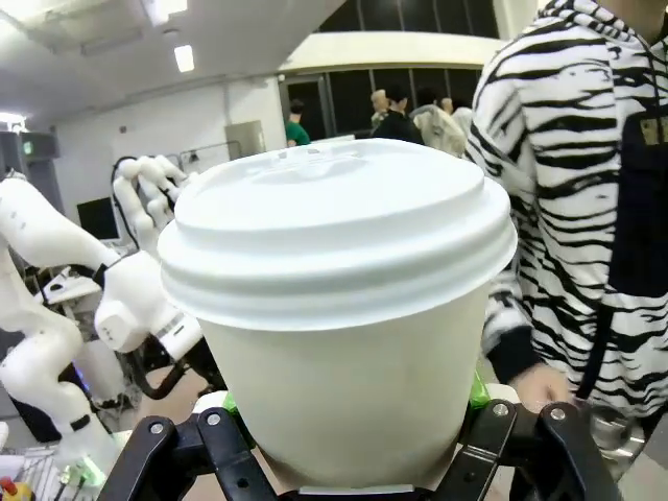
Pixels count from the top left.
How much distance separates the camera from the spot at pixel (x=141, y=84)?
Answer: 181 in
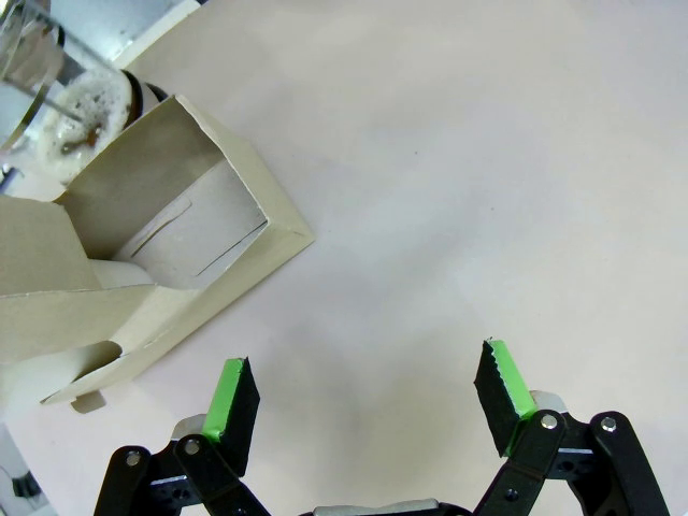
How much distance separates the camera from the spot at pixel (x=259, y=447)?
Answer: 10 in
